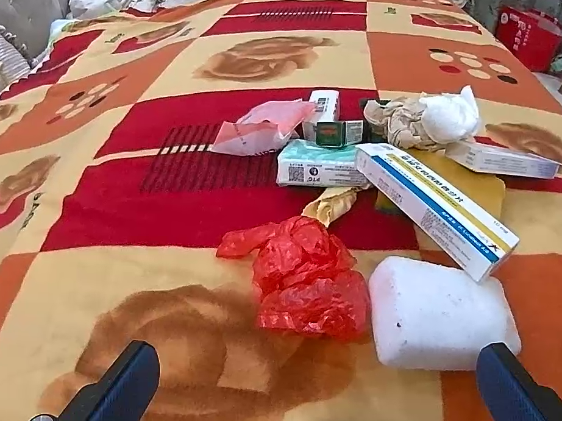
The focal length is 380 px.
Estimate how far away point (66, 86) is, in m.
0.591
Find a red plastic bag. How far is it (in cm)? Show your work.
Position in the image: (308, 281)
Opposite edges: (260, 304), (348, 251)
Span in the image = √((348 − 260)² + (304 − 251)²) = 103 px
True span ≈ 5.6 cm
Depth = focal length × true span / span in the image = 380 × 5.6 / 103 = 20.7 cm
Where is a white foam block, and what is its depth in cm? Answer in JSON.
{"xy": [433, 320], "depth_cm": 18.3}
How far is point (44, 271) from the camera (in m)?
0.251
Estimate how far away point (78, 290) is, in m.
0.240
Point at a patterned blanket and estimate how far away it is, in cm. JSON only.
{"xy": [67, 232], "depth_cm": 27.9}
